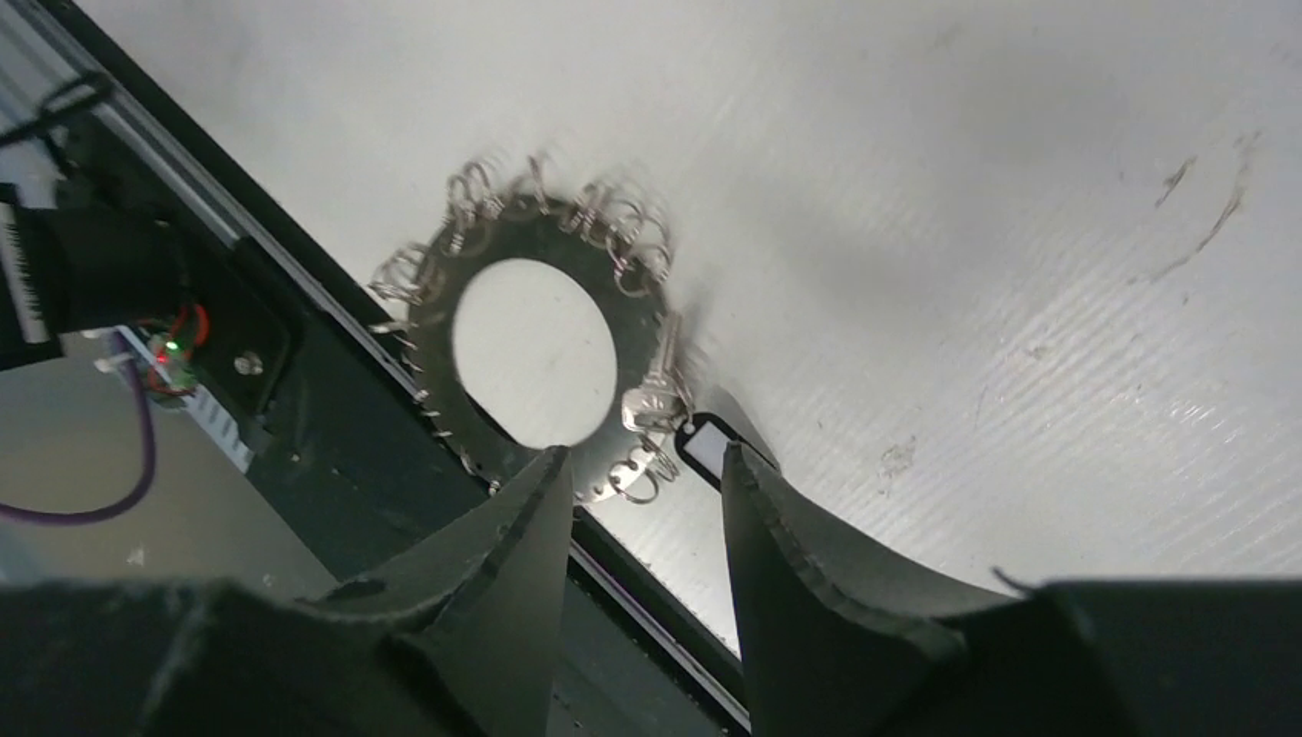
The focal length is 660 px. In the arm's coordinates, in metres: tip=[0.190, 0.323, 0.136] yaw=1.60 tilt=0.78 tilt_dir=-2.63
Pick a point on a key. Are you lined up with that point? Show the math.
Key: at (653, 406)
Going straight down, the gripper lands at: (775, 364)
Offset right in the image: about -0.051 m
Offset up in the image: about -0.022 m
Image right, in the arm's axes = (cos(yaw), sin(yaw)) = (cos(1.60), sin(1.60)) = (-0.029, 1.000)
Image up, in the arm's axes = (-sin(yaw), cos(yaw)) = (-1.000, -0.029)
Move = offset right * image right + offset up * image up = -0.051 * (-0.029, 1.000) + (-0.022) * (-1.000, -0.029) = (0.023, -0.050) m
Goal = tip + move = (0.190, 0.323) + (0.023, -0.050) = (0.213, 0.273) m
Distance to move = sqrt(0.023^2 + (-0.050)^2) = 0.055 m
Lined up (within 0.02 m)? 0.055 >= 0.02, so no
